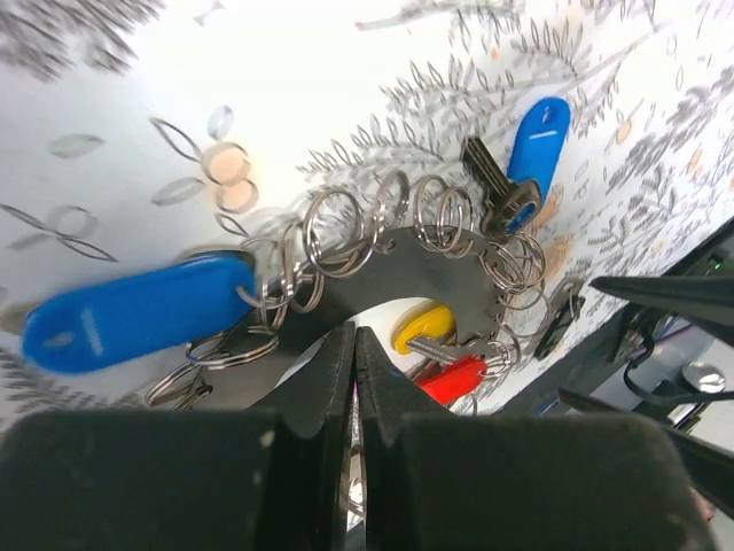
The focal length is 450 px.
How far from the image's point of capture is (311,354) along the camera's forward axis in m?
0.141

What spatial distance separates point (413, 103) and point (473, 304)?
0.090 m

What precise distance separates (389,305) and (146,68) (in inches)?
4.00

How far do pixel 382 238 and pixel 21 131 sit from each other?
0.088 m

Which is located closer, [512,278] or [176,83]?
[176,83]

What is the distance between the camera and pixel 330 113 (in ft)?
0.338

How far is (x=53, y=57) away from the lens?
70mm

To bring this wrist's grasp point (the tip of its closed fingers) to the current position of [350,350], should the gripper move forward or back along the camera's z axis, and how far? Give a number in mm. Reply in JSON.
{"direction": "back", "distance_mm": 34}

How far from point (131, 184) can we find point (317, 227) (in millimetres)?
47

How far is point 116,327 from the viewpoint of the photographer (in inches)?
3.77

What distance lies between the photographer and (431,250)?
0.484 ft

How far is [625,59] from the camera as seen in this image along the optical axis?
0.518ft

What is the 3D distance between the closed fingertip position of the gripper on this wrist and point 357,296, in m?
0.016

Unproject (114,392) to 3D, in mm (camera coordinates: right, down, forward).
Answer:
(-61, 28, 111)

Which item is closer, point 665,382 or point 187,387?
point 187,387

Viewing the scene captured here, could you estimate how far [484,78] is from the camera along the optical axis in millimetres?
125

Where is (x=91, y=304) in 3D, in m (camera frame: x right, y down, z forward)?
(-0.055, 0.005, 0.091)

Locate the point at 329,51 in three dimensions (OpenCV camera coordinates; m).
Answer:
(-0.006, -0.048, 0.095)

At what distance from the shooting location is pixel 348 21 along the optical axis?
0.307ft

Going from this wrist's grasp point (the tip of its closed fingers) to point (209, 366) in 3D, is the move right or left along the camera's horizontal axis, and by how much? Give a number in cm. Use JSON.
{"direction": "left", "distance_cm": 3.8}

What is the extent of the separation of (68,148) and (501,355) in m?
0.210

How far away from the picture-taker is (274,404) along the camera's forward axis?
3.21 inches

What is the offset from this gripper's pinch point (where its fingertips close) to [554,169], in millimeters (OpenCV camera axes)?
(73, -58, 14)

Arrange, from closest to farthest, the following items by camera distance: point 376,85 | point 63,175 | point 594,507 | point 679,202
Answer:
point 594,507, point 63,175, point 376,85, point 679,202

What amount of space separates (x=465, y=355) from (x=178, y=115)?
5.89 inches

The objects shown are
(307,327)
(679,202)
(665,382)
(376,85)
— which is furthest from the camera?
(665,382)
